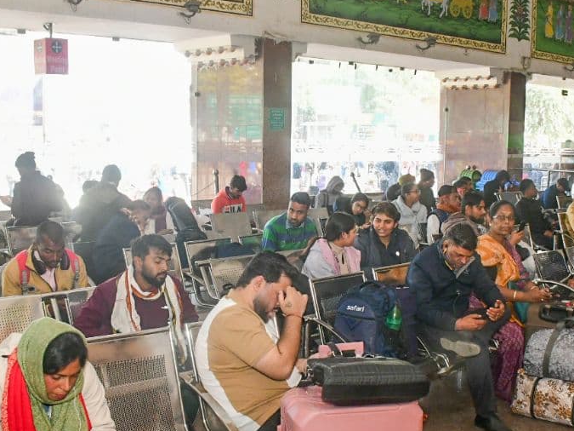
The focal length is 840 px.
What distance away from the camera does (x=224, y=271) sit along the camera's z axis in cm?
670

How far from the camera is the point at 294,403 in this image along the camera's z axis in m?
3.31

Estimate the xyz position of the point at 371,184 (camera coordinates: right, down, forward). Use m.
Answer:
(1.72, -0.63, 17.10)

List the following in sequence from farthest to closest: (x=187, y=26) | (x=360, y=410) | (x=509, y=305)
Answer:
(x=187, y=26), (x=509, y=305), (x=360, y=410)

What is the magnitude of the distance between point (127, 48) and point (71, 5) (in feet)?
9.15

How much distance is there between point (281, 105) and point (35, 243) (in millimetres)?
7584

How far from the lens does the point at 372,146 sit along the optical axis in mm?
17119

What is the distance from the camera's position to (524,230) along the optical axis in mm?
8221

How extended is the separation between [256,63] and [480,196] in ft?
16.9

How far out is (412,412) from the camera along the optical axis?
329 centimetres

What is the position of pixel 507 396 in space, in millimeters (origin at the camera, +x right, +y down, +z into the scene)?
(1617, 1326, 6048)

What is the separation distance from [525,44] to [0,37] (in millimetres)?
10713

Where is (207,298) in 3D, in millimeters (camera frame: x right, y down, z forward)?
(-680, 717, 7201)

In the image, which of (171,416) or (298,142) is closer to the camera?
(171,416)

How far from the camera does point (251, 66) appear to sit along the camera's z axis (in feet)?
41.1

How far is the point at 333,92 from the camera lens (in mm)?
15904

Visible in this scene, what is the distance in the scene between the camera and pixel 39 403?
123 inches

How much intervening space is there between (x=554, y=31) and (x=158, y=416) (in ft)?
53.2

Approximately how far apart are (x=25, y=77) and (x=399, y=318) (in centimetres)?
807

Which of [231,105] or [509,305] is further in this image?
[231,105]

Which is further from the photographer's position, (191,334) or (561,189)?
(561,189)

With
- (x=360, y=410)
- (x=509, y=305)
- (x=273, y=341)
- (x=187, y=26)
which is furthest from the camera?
(x=187, y=26)

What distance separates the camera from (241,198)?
1065cm
